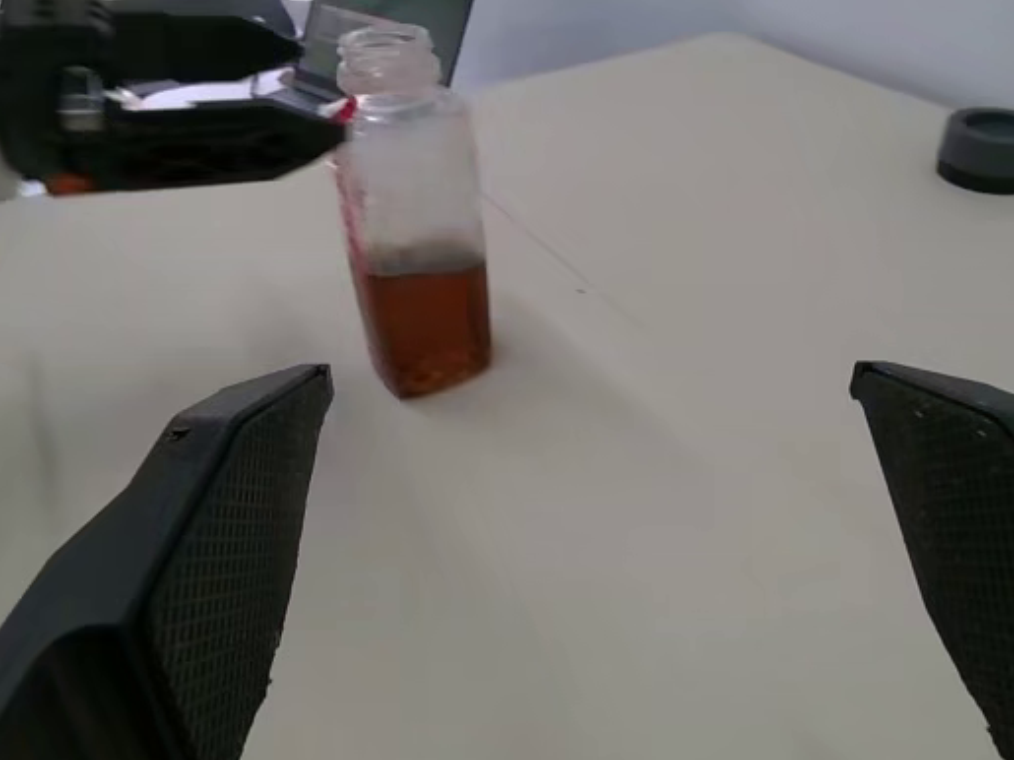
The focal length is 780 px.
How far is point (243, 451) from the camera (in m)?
0.074
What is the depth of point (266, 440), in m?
0.080
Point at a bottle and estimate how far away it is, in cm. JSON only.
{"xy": [410, 152], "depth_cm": 31.7}
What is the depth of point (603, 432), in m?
0.344
